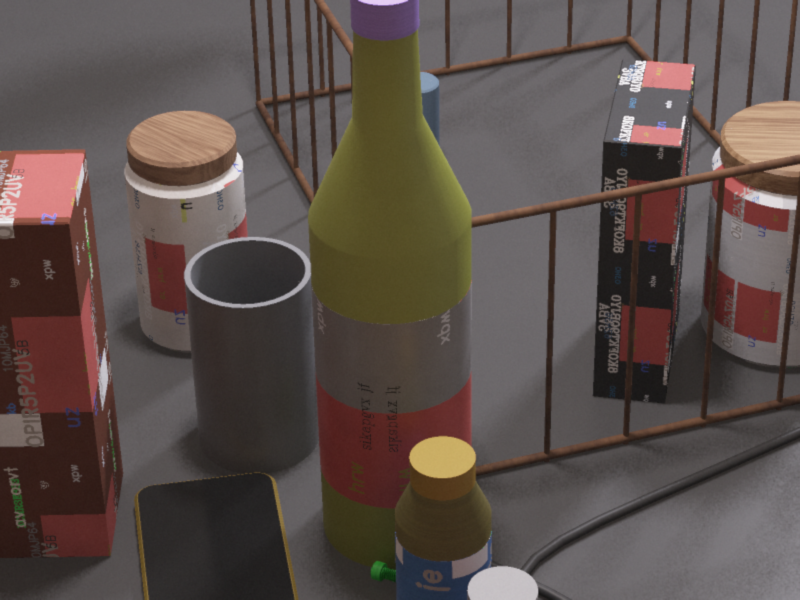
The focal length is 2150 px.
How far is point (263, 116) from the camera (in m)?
1.439
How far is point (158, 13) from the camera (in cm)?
157.6
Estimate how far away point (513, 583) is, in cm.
92.0
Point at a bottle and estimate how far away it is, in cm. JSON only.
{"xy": [387, 290], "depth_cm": 97.5}
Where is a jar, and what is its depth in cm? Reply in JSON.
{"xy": [179, 210], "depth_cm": 116.4}
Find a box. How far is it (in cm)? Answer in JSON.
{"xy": [631, 161], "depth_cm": 109.5}
